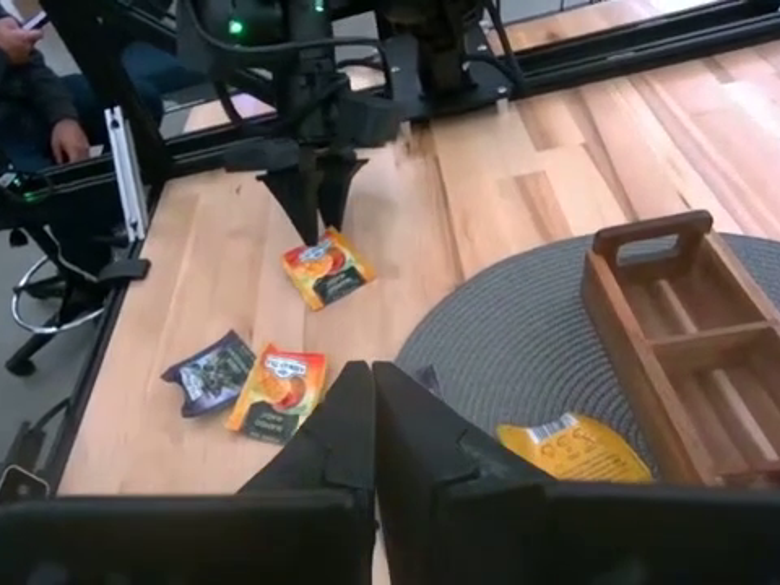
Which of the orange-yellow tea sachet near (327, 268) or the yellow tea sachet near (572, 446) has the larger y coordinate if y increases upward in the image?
the orange-yellow tea sachet
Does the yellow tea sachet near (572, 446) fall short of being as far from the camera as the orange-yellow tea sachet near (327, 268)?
yes
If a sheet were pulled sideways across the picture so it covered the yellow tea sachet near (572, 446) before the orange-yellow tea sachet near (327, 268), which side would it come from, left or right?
right
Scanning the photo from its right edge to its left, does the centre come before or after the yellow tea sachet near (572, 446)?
after
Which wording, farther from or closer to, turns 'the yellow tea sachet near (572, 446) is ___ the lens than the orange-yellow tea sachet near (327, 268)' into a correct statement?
closer to
